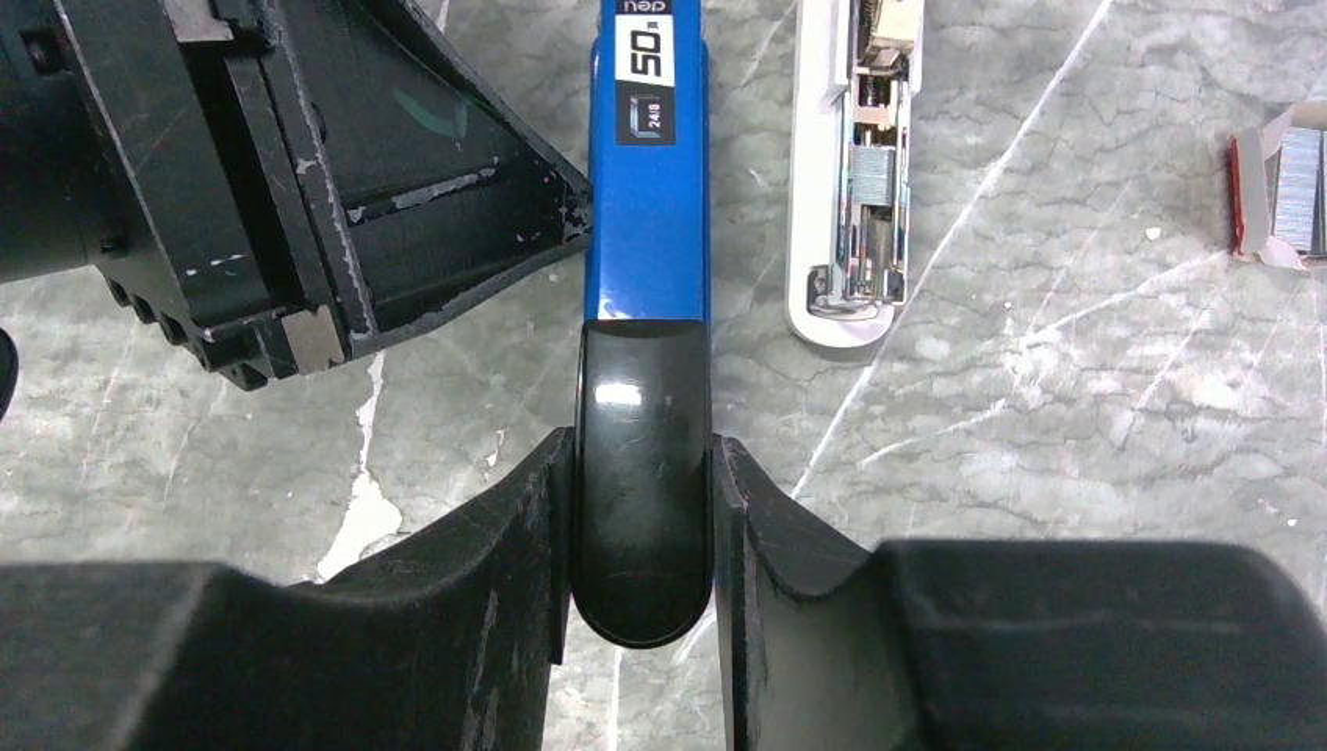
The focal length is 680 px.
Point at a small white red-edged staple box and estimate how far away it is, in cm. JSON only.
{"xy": [1279, 155], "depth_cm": 18.9}
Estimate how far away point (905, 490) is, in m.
0.195
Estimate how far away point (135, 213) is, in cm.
9.0
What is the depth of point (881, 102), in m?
0.167
